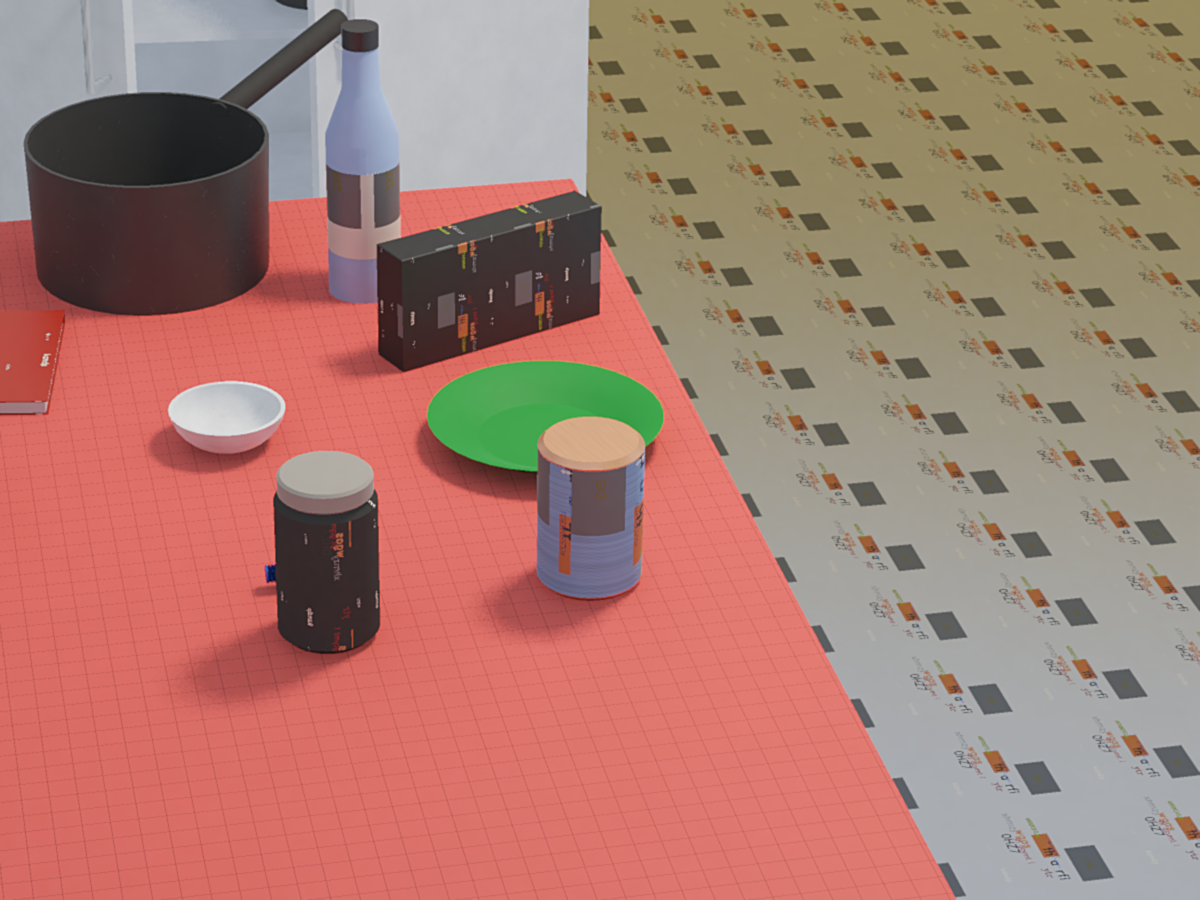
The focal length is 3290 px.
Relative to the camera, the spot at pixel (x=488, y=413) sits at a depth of 8 feet.
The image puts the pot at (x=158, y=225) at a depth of 9 feet.
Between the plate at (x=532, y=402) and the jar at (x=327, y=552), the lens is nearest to the jar.
